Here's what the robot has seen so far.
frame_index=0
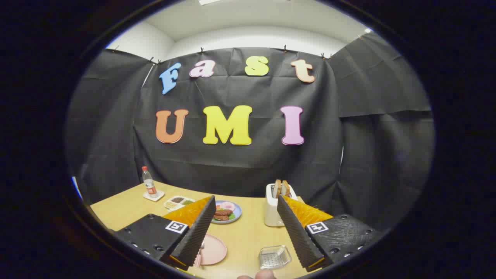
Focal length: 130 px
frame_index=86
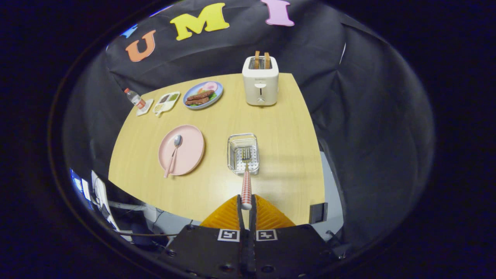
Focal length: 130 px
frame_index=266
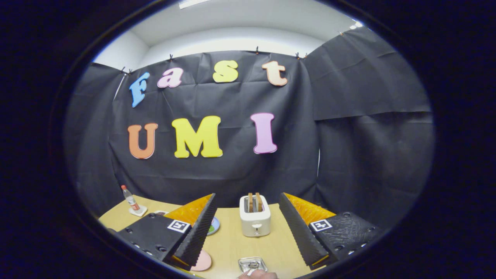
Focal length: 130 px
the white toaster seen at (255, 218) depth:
38.2 centimeters.
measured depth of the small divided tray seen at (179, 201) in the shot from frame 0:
52.5 centimeters.
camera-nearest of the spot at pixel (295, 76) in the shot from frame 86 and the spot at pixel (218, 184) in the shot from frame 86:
The spot at pixel (218, 184) in the shot from frame 86.
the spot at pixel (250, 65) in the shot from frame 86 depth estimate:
39.7 centimeters.
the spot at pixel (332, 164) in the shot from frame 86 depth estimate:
93.1 centimeters.
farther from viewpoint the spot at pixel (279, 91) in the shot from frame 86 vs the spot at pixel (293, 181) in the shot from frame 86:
The spot at pixel (279, 91) in the shot from frame 86.
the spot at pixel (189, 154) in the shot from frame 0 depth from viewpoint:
84.7 centimeters.
